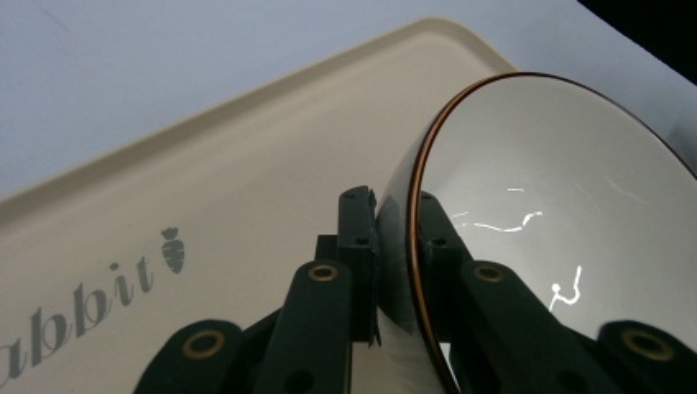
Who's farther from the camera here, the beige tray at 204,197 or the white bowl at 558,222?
The beige tray is the more distant one.
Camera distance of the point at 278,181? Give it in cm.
Close to 17.5cm.
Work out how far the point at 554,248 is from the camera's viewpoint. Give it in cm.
Looks like 12.1cm.
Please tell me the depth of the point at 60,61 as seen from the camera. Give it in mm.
I'd say 177mm.
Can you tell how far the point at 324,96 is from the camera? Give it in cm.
I'd say 21.0cm.
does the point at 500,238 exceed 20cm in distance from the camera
Nope
